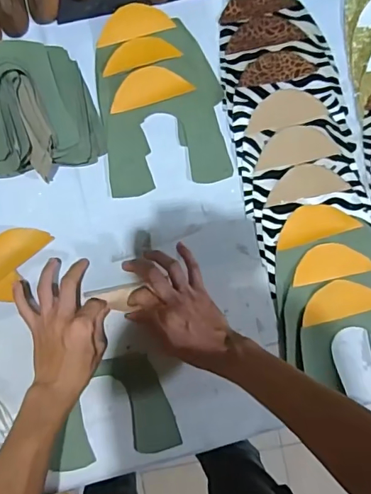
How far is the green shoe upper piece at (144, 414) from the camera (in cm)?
56.5
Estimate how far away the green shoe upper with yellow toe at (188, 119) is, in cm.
58.8
